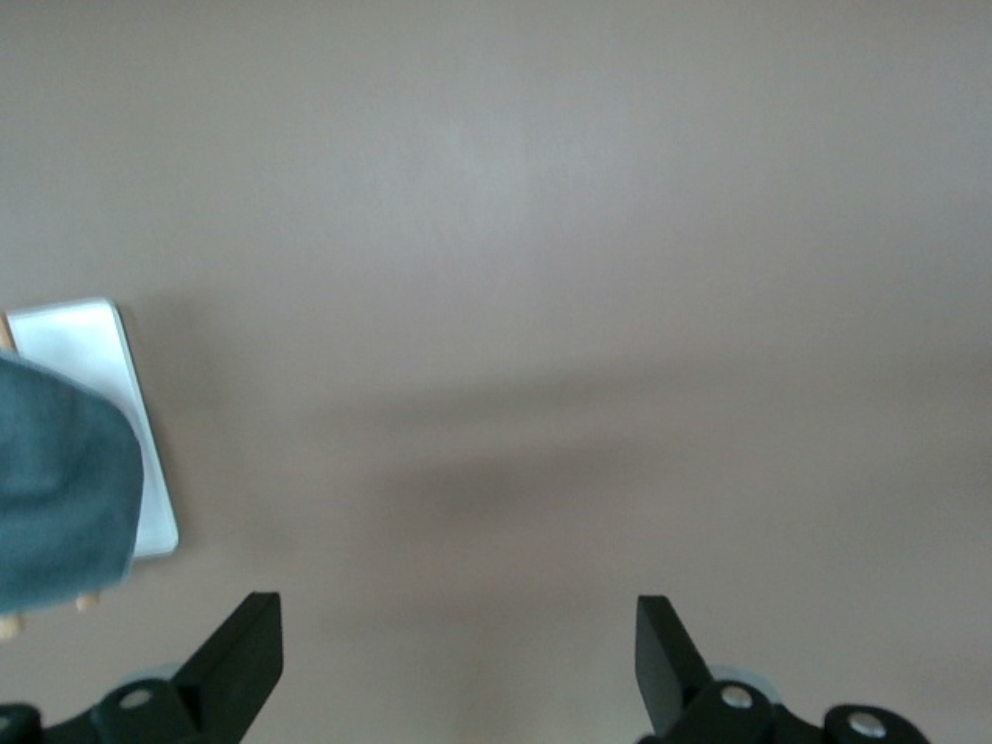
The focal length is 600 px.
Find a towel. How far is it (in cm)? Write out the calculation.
Pixel: (70, 450)
Edges: (72, 382), (72, 599)
Span in the image = 599 − 382 = 217 px
Physical span ≈ 17.1 cm
Depth = focal length × physical span ÷ span in the image = 600 × 17.1 ÷ 217 = 47.3 cm
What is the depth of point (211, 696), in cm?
11.5
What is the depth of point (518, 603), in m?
0.580
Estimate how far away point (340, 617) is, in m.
0.584
